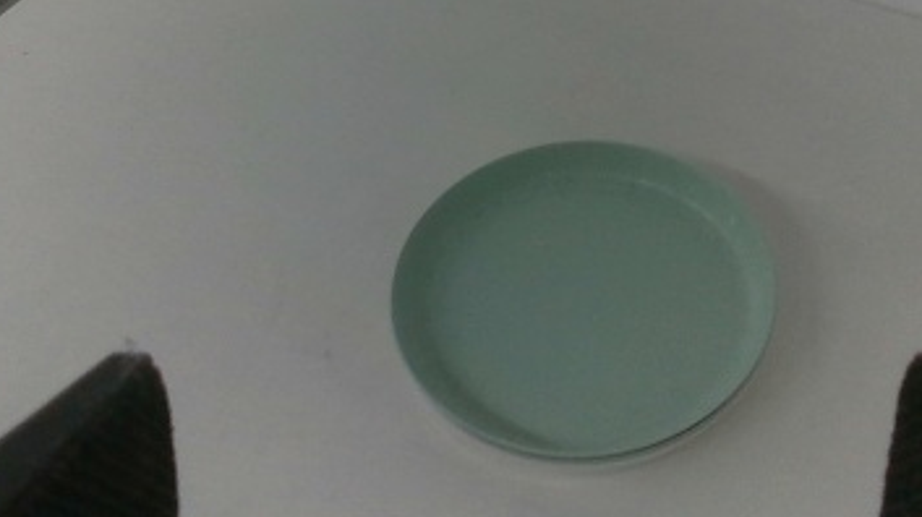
Question: the green bowl at <586, 272>, width
Use cm.
Answer: Approx. 18.3 cm.

Question: So how far away from us is the green bowl at <586, 272> in this picture? Use cm.
Answer: Approx. 59.7 cm.

